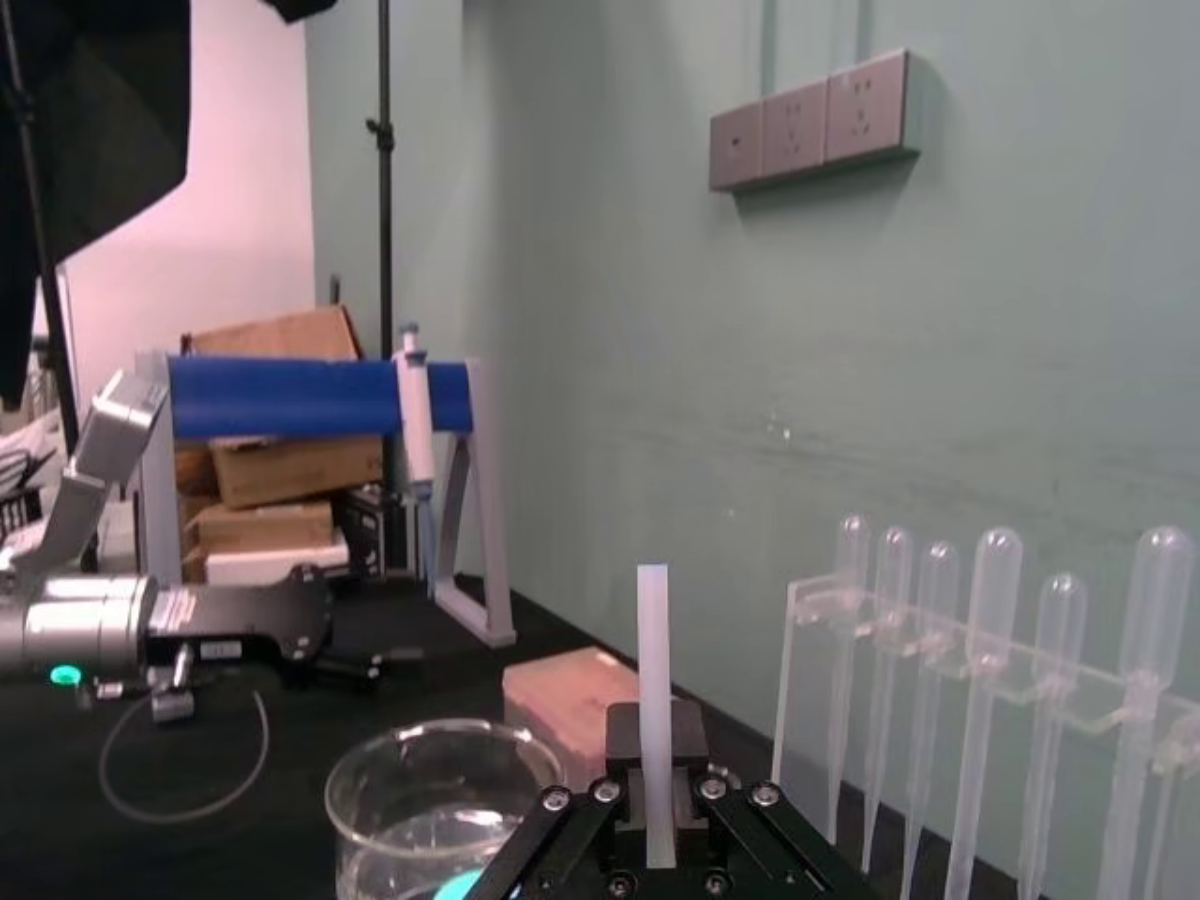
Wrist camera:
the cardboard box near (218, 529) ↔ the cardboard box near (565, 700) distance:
149.1 cm
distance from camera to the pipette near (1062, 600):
24.2 cm
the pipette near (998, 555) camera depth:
25.7 cm
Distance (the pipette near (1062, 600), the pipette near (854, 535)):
9.1 cm
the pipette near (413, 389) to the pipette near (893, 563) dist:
47.4 cm
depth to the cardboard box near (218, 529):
170.8 cm
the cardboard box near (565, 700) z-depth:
50.3 cm
